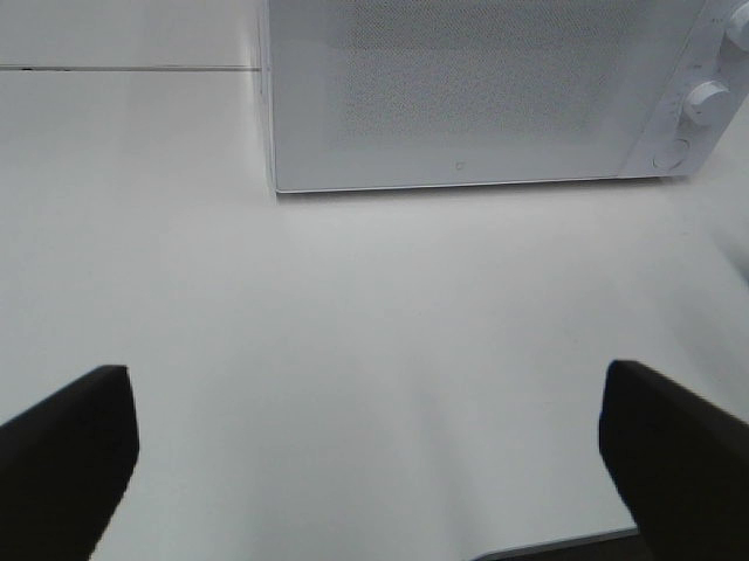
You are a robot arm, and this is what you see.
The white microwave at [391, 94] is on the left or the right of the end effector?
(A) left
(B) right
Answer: (B) right
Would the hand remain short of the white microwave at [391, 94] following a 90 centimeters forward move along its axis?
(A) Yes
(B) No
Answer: (B) No
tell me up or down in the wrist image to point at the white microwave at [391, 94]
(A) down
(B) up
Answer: (B) up
